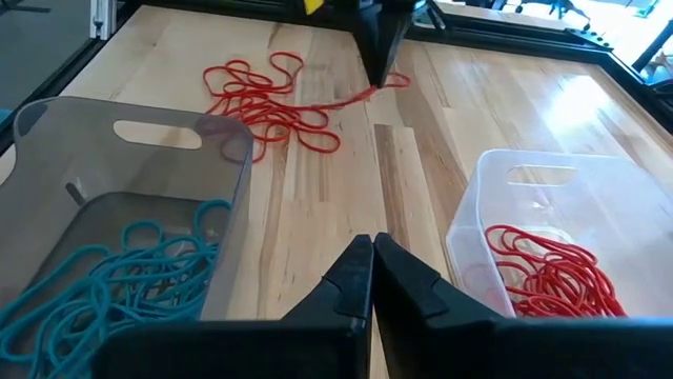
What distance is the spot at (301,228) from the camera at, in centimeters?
The spot at (301,228) sits about 26.9cm away.

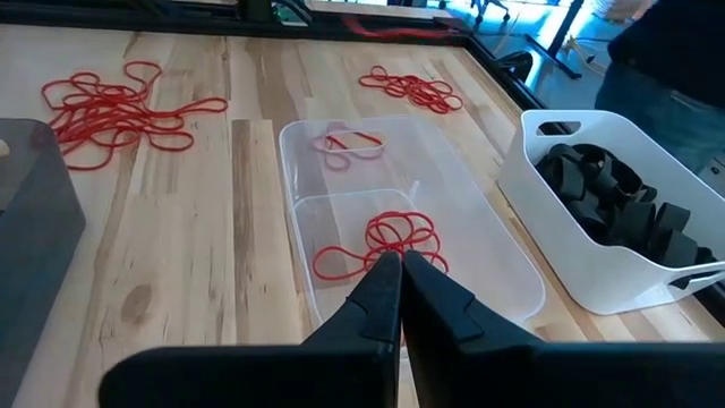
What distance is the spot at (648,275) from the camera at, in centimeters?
The spot at (648,275) sits about 26.3cm away.

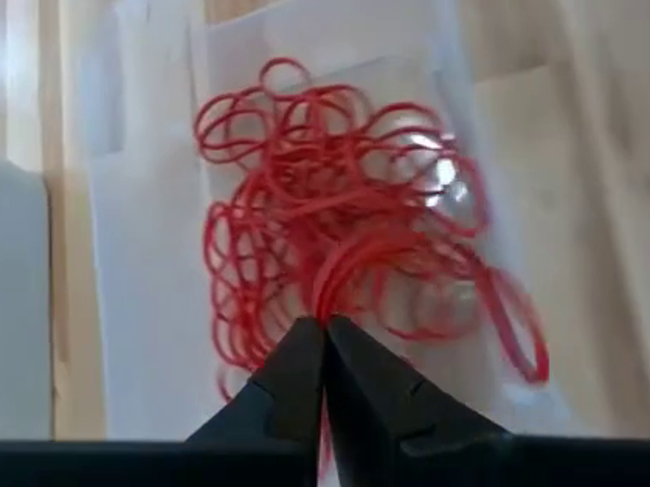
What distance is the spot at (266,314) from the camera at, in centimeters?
The spot at (266,314) sits about 22.3cm away.

